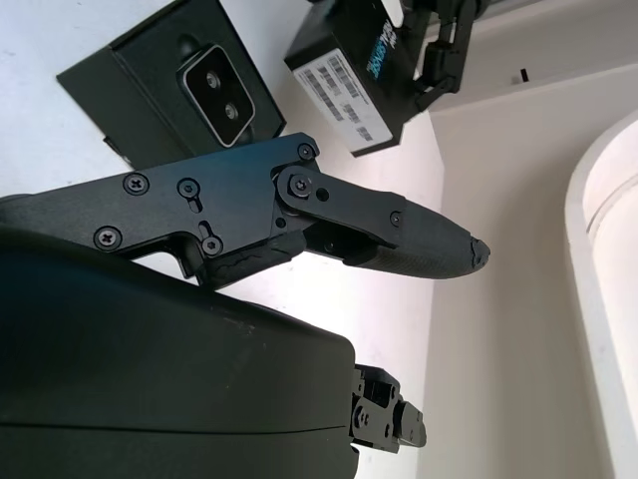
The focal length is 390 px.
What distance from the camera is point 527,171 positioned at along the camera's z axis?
1.07m

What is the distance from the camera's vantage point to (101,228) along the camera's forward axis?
0.07m

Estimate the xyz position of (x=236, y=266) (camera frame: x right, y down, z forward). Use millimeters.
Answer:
(-19, 6, 82)

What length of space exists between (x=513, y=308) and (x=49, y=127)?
92.3cm

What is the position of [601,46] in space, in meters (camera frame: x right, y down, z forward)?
(0.847, -0.598, 1.201)

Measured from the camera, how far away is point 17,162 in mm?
151

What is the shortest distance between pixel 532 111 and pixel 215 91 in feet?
4.04

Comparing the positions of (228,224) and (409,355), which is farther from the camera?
(409,355)

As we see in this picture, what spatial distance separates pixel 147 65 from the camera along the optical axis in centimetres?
16.4

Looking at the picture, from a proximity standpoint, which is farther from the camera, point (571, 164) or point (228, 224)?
point (571, 164)

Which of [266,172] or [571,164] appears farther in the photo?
[571,164]

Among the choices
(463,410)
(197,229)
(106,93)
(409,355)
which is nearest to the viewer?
(197,229)

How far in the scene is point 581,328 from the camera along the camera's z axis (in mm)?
643

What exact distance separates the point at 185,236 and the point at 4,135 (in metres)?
0.13

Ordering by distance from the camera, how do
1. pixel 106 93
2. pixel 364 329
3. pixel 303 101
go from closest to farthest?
pixel 106 93
pixel 303 101
pixel 364 329

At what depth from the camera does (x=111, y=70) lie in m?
0.16

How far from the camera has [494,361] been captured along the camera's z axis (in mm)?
836

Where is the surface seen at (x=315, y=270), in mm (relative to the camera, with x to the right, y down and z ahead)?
(-11, 27, 345)

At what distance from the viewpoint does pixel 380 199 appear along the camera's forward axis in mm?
97

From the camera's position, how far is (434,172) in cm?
89.0

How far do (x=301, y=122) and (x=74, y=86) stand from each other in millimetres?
206

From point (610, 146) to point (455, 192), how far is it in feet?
1.40

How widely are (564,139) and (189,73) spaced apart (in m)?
1.16
